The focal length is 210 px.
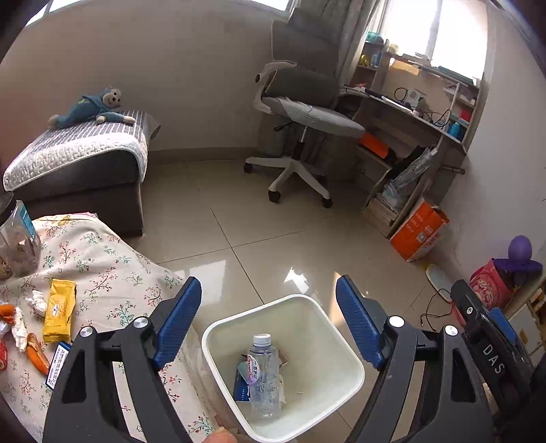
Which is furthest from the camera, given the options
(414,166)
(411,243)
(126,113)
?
(411,243)

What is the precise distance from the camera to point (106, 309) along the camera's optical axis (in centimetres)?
25.0

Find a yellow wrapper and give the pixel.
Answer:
[59, 315]

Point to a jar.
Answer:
(17, 238)

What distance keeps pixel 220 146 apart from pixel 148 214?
0.701 meters

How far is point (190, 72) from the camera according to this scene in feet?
2.832

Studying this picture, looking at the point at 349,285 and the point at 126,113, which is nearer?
the point at 349,285

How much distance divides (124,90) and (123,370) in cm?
119.4

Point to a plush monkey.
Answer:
[91,107]

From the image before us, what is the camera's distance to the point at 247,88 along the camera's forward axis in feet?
3.561

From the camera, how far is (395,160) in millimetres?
1217

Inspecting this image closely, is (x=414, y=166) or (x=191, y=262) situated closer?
(x=191, y=262)

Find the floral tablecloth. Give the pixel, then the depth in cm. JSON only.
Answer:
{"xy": [113, 269], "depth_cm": 31.4}

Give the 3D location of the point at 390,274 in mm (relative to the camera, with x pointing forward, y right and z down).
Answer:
(877, 585, 236)

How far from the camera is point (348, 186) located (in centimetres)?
151.9

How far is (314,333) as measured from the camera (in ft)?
1.203

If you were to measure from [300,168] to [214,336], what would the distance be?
106.5cm

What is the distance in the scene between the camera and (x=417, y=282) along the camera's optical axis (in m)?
0.872

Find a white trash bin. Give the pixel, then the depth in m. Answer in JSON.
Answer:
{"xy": [347, 365], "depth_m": 0.297}

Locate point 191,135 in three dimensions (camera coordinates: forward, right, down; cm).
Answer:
(113.8, -47.1, -54.7)

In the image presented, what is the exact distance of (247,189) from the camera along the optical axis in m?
1.123

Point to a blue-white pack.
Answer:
[57, 365]

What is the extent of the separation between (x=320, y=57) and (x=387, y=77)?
25.72 inches
